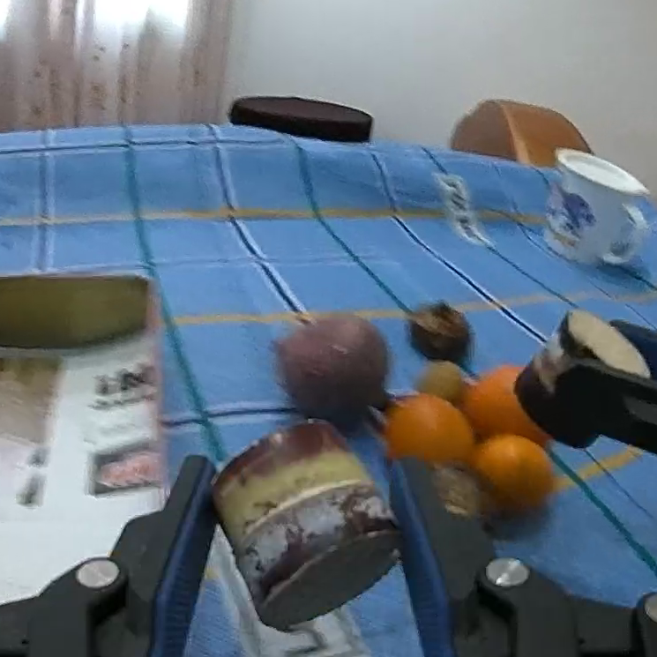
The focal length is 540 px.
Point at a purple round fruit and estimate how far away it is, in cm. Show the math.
Position in the image: (330, 361)
Edges: (276, 373), (390, 373)
Span in pixels = 390 − 276 = 114 px
Actual span ≈ 5.0 cm
Distance = focal length × actual span / span in pixels = 540 × 5.0 / 114 = 23.7 cm
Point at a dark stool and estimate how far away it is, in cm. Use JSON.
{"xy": [302, 115], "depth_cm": 204.0}
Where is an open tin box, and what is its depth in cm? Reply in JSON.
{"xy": [8, 293], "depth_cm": 23.8}
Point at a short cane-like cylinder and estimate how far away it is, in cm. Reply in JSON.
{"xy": [309, 526], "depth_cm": 9.1}
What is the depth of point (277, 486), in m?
0.098
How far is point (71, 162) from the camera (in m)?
0.416
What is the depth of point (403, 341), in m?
0.321
